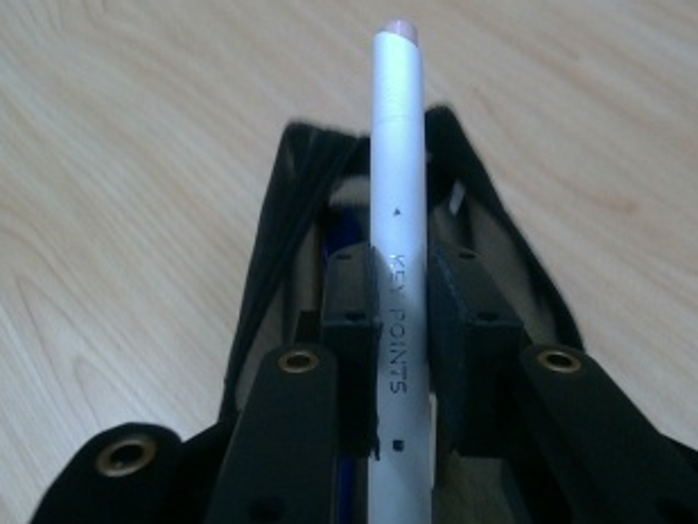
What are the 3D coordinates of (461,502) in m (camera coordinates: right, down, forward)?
(0.041, 0.087, 0.175)

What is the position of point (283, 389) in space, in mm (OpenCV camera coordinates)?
(-9, 17, 67)

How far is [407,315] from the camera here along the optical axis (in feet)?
0.32

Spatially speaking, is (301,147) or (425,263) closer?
(425,263)

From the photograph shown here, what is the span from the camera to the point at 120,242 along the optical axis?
22.2cm

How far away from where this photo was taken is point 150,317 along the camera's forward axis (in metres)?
0.21

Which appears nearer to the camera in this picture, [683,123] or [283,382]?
[283,382]

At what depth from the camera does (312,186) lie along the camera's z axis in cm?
15.0

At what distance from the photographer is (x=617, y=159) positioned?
23.5 cm

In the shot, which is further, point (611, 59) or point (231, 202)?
point (611, 59)

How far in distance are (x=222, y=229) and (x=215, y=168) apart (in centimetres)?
3.4

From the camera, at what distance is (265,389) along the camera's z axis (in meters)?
0.07

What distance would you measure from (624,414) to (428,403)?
0.130 ft

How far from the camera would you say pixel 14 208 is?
231 millimetres

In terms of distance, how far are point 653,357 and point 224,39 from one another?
263 millimetres

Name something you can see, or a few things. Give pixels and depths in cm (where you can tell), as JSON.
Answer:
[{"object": "open black pencil case", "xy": [272, 240], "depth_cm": 14.2}, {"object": "white pen", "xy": [398, 172]}]

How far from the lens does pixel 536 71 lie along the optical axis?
25.9cm

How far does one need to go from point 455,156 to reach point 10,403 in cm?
19.4
